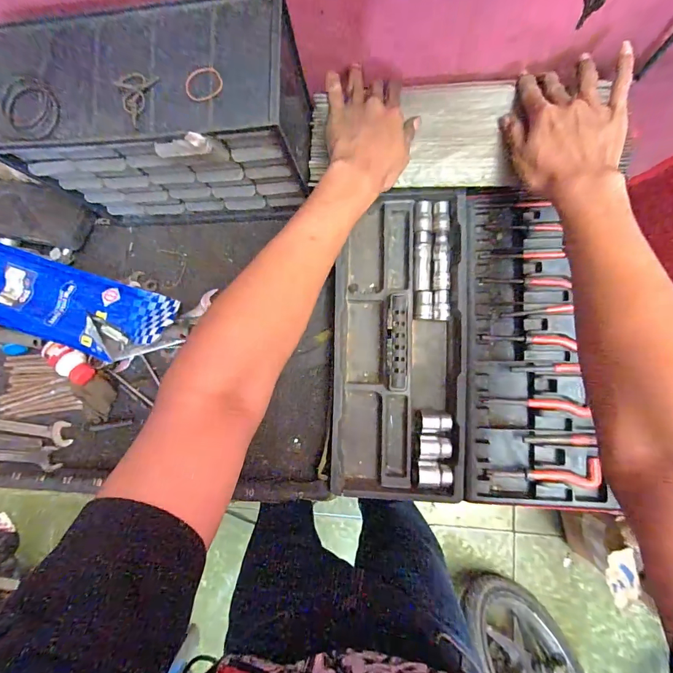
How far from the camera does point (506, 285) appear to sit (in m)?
0.494

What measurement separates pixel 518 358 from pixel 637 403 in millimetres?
229

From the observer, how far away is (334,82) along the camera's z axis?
1.239 ft

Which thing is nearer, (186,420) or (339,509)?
(186,420)

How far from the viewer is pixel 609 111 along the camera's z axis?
0.380 metres

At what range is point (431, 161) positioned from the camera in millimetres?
445

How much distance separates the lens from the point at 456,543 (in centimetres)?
118.6

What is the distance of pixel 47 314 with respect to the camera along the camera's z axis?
0.501 metres

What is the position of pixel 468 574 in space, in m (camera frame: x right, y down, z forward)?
(0.395, 0.719, 1.155)

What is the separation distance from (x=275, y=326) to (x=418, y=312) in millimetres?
257

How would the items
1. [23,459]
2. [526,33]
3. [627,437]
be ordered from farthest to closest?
[23,459]
[526,33]
[627,437]

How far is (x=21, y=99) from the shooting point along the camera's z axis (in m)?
0.345

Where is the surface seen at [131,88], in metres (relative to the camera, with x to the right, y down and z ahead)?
(-0.180, -0.217, 0.331)

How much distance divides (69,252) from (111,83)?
297 mm

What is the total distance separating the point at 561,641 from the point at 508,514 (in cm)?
33.4

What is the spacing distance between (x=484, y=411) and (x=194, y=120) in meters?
0.440

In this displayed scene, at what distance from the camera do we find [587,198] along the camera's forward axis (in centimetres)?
33.9

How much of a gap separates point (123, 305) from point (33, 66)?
0.270 m

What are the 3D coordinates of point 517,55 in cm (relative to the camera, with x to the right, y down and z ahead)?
(20.9, -32.5, 45.8)

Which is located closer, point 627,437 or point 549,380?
point 627,437

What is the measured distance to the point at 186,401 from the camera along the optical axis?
239 millimetres

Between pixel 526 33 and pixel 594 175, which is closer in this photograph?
pixel 594 175

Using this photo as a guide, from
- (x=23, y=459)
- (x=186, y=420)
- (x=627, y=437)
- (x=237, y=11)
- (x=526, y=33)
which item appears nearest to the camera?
(x=186, y=420)
